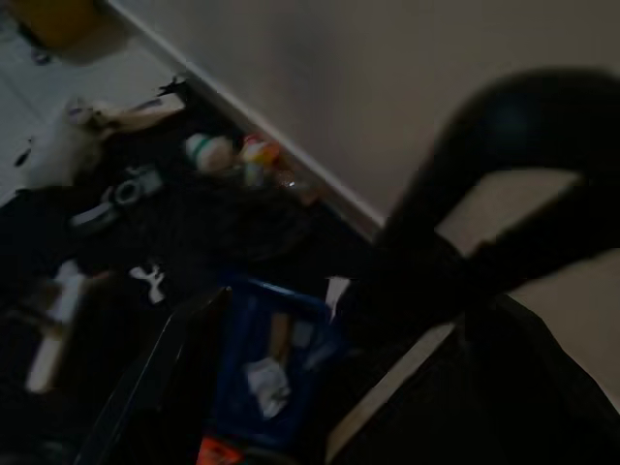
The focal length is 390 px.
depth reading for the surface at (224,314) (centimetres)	10.4
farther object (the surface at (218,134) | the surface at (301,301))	surface at (218,134)
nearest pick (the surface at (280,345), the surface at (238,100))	surface at (280,345)
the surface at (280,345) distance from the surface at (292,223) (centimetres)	23.3
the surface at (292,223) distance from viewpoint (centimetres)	77.9
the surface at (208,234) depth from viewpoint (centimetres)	80.4
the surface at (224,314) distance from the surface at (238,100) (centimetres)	80.2
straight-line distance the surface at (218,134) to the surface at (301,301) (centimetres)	45.9
